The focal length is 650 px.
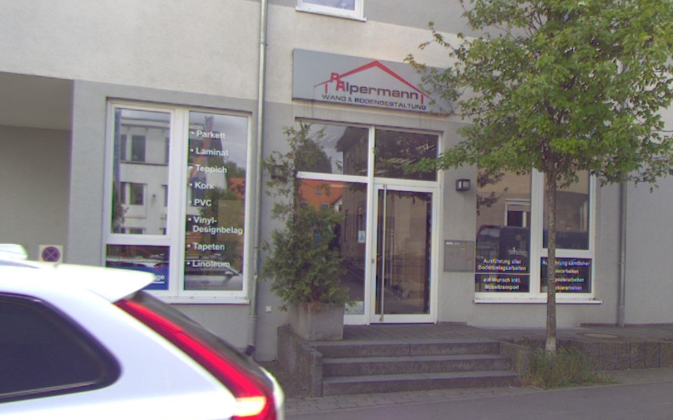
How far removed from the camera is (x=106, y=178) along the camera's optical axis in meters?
9.09

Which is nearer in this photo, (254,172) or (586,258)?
(254,172)

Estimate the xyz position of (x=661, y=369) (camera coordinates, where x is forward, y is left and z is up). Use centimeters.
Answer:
(824, -441, -208)

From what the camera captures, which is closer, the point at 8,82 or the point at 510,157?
the point at 510,157

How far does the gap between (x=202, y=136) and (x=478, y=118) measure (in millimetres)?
4071

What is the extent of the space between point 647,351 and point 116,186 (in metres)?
7.89

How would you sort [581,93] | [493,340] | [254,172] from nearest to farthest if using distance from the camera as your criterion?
1. [581,93]
2. [493,340]
3. [254,172]

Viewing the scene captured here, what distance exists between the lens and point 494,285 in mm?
10689

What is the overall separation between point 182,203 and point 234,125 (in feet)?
4.22

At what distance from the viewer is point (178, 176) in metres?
9.32

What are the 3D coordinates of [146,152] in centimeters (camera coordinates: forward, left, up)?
(930, 258, 75)

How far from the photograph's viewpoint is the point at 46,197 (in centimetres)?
1254

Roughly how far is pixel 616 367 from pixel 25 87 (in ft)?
30.0

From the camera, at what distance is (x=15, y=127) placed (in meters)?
12.5

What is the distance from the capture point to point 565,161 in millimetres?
8638

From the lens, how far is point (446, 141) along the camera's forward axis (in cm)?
1024

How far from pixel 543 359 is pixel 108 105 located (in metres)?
6.60

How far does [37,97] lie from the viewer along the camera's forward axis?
34.1 feet

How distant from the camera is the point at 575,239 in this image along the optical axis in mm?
11287

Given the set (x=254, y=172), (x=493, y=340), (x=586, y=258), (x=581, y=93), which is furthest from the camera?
(x=586, y=258)

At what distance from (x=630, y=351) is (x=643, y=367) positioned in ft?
1.45

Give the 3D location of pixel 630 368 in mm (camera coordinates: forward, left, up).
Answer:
(8351, -4012, -2083)

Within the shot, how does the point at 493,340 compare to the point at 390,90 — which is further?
the point at 390,90
